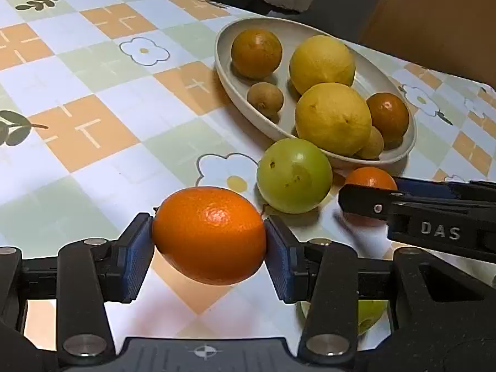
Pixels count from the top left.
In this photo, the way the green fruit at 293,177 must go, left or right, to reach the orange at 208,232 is left.
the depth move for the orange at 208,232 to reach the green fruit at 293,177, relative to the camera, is farther
